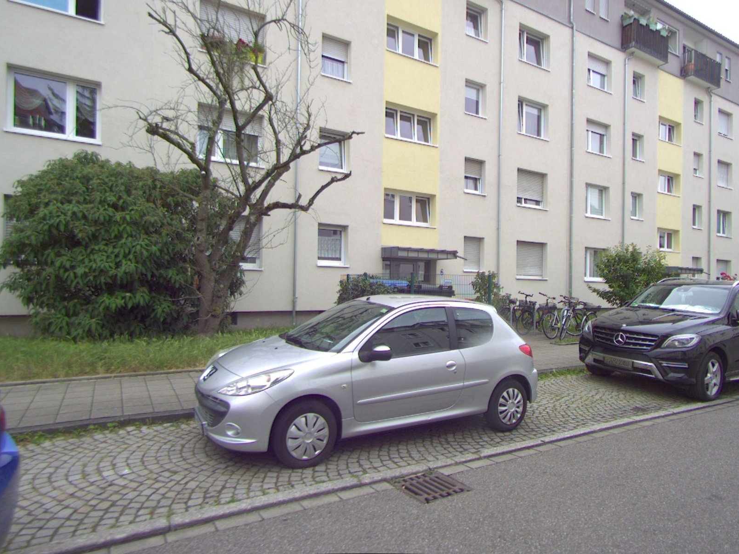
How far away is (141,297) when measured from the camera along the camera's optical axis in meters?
8.37

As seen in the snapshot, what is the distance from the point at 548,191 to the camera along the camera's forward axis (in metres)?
18.8

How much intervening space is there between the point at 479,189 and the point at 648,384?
35.4 feet

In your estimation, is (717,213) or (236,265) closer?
(236,265)

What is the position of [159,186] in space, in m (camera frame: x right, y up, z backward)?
(-4.10, 1.70, -8.92)

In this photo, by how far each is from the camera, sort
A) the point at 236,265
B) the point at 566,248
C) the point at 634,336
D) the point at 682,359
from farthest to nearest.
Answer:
1. the point at 566,248
2. the point at 236,265
3. the point at 634,336
4. the point at 682,359

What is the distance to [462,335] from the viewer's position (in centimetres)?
560

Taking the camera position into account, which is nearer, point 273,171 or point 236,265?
point 273,171

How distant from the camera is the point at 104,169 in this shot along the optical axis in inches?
337

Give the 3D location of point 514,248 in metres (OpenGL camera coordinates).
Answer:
(5.80, 1.09, -18.12)

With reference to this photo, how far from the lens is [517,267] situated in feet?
59.6

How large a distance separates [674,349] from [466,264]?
10313mm

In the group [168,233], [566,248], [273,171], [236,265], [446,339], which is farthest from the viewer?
[566,248]

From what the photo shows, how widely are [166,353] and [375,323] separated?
4.22m

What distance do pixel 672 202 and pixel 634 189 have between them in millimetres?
3500

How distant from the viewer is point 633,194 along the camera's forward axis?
22.3 m

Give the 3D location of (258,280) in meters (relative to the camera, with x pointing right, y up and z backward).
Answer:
(-3.10, -0.09, -12.72)

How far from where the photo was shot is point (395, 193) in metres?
15.4

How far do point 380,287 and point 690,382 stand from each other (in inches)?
219

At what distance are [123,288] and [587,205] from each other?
19112 mm

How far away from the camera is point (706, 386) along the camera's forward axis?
6853 millimetres

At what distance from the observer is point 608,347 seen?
23.8 feet

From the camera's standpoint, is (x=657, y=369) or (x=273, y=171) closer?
(x=657, y=369)
